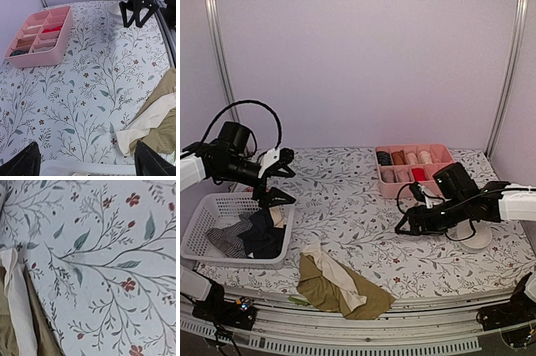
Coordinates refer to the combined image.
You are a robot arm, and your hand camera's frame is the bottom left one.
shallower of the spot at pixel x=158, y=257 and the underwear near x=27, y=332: the spot at pixel x=158, y=257
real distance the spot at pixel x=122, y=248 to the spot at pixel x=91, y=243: 0.046 meters
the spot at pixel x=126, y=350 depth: 0.240 meters
